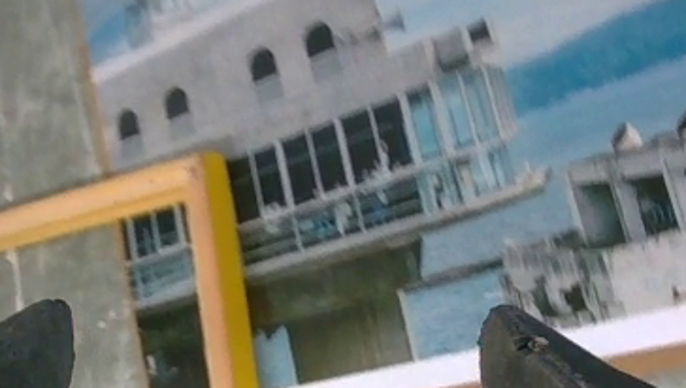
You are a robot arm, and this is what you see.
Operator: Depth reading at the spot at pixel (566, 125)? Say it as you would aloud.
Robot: three hundred fifty-four millimetres
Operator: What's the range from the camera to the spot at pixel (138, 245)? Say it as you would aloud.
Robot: four hundred sixty-four millimetres
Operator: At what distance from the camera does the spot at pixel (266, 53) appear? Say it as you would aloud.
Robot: four hundred thirty-one millimetres
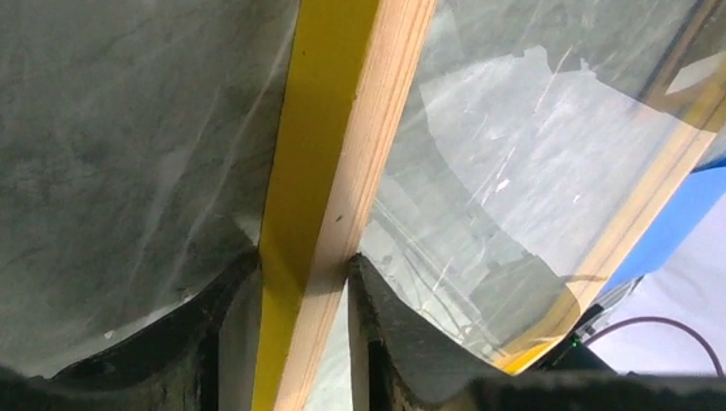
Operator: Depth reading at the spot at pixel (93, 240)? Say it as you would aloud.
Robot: one hundred eight millimetres
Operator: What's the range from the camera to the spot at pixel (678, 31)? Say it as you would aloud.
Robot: two hundred sixty-five millimetres
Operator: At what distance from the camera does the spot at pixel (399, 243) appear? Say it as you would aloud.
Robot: two hundred six millimetres
